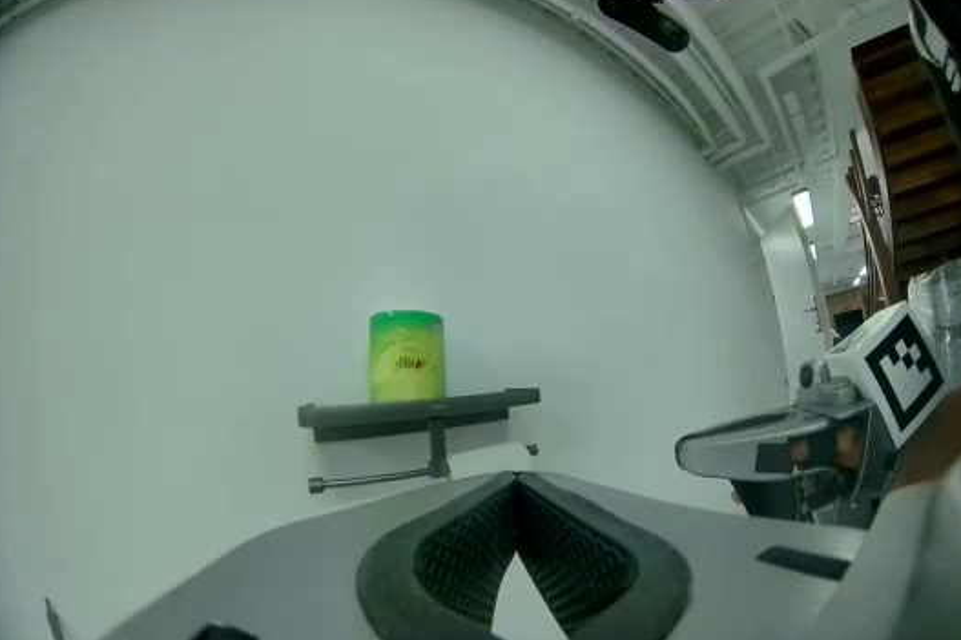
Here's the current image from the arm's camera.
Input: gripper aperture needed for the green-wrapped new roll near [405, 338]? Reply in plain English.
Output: It measures about 8.1 cm.
